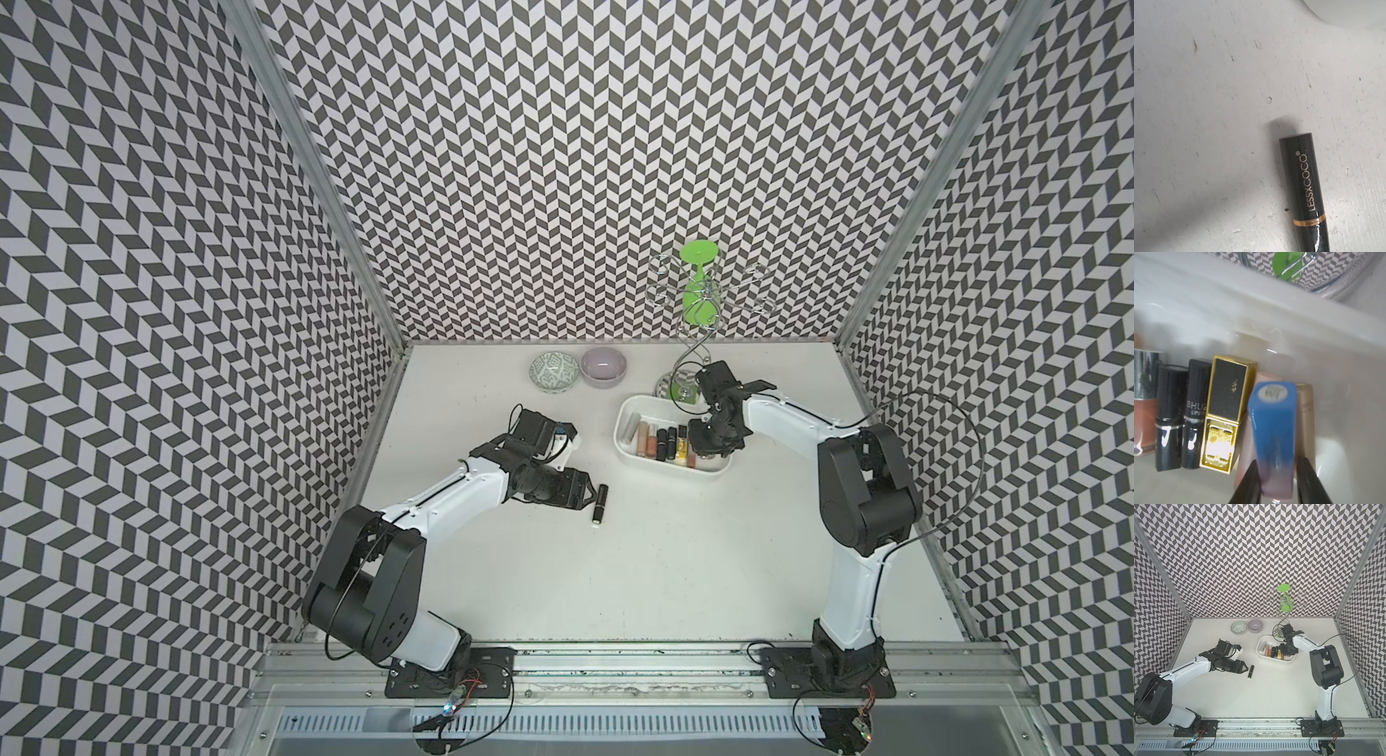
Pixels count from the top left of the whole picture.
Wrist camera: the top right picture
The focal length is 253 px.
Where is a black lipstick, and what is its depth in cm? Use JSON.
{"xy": [1305, 202], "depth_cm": 15.0}
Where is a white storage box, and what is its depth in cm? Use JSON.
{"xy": [1359, 2], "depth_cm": 12.8}
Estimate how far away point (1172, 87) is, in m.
0.132
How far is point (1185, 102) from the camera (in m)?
0.135
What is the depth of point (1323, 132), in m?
0.175
